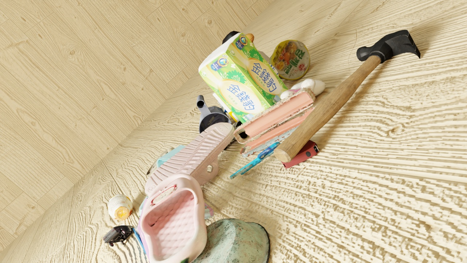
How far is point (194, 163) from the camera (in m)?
0.668
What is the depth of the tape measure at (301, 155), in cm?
52.3
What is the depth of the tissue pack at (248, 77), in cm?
71.8
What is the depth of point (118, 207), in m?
0.861
